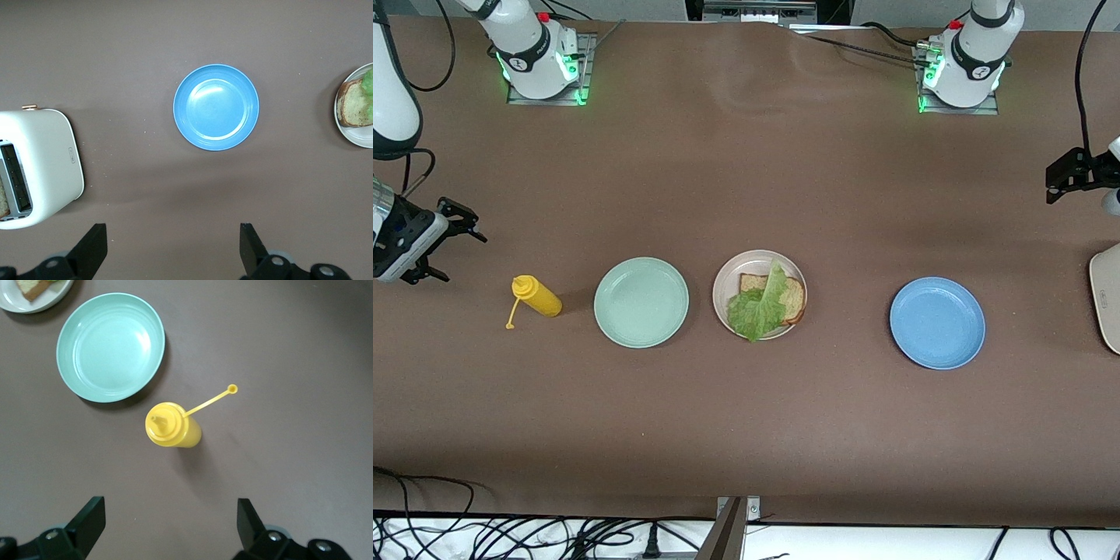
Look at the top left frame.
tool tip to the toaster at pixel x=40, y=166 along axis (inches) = 10.0
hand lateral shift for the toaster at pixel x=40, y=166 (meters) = 0.265 to the left
